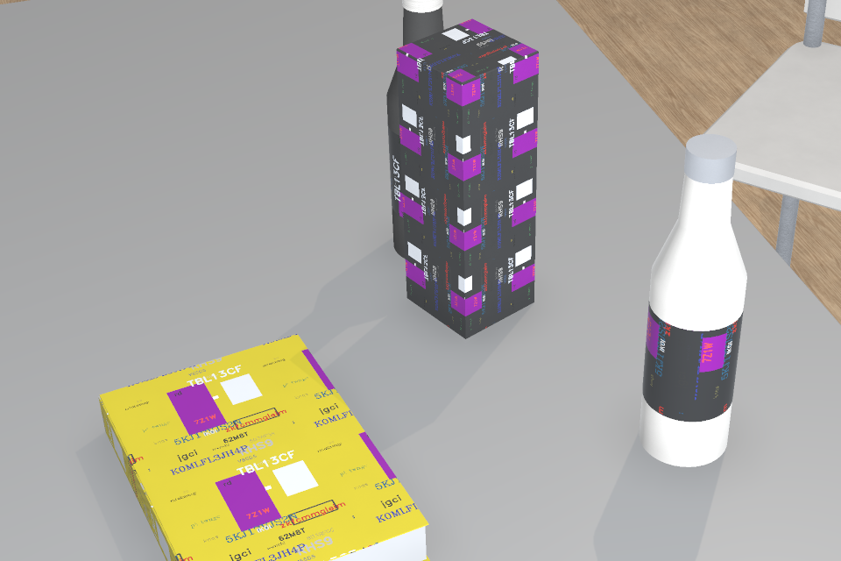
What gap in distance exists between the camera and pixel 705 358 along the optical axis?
3.097ft

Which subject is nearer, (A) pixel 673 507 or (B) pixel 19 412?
(A) pixel 673 507

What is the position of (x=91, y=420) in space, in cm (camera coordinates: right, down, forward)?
(-23.4, 9.9, 105.5)

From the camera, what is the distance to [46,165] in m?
1.345

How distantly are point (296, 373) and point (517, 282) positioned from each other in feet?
0.637

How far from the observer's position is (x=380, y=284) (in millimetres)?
1179

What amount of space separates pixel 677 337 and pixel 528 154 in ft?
0.658

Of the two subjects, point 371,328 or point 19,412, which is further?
point 371,328

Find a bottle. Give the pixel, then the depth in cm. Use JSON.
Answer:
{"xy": [695, 316], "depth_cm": 92.5}

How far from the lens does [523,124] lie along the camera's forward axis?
1051 mm

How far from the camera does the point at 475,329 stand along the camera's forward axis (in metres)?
1.119

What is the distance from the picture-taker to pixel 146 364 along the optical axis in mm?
1105

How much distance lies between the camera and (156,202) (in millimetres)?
1289

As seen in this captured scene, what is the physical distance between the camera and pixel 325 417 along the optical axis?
999 mm

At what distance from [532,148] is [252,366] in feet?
0.831

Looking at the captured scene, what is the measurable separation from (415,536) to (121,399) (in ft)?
0.786

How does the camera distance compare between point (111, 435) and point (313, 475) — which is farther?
point (111, 435)

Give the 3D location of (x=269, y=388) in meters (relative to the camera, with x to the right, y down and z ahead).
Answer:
(-0.104, 0.075, 1.026)
